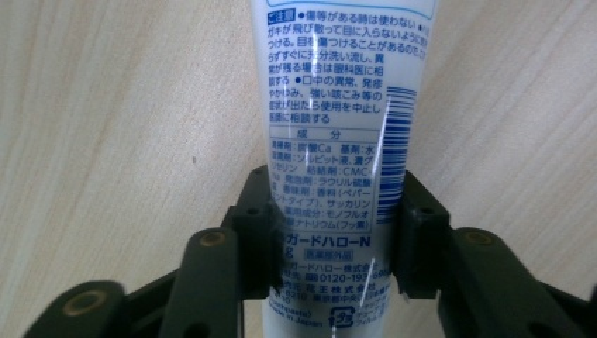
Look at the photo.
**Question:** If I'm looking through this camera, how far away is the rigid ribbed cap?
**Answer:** not visible

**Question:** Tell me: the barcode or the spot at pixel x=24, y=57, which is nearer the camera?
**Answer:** the barcode

